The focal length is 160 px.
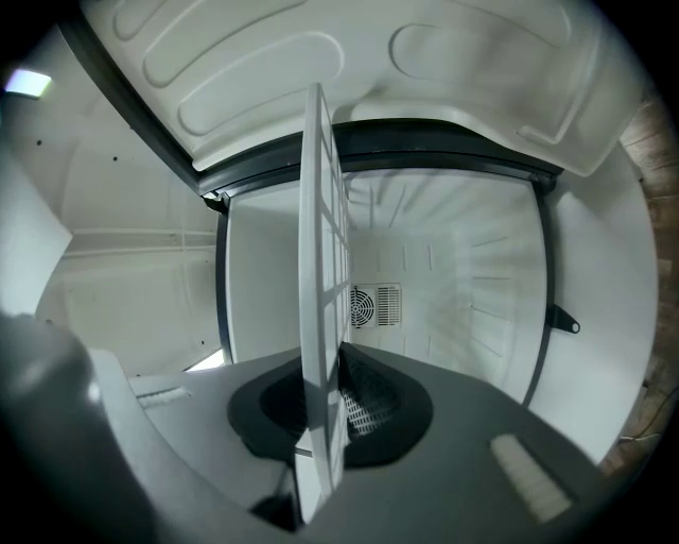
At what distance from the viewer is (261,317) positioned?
9.35 inches

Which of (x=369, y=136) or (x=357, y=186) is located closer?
(x=369, y=136)

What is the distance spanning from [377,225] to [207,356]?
2324mm

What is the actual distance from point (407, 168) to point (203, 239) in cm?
293.0

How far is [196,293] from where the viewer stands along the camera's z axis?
6.487ft

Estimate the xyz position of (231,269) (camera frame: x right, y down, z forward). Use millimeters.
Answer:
(-140, 0, 190)

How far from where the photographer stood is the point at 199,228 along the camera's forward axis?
2.137m

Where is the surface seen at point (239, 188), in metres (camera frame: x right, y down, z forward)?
(-0.121, -0.100, 0.168)

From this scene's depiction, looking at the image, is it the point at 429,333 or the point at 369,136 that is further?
the point at 429,333

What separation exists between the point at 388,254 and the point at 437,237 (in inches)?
4.38

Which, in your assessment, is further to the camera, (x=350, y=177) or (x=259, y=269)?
(x=259, y=269)

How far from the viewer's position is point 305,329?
67 millimetres

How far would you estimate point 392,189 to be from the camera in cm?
17.3

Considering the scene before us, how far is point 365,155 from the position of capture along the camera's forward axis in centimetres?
12.4

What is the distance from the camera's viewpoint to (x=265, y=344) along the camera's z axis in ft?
0.784

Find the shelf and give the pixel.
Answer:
[318,267]

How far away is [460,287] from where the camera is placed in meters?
0.288

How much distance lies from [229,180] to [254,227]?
9.4 cm
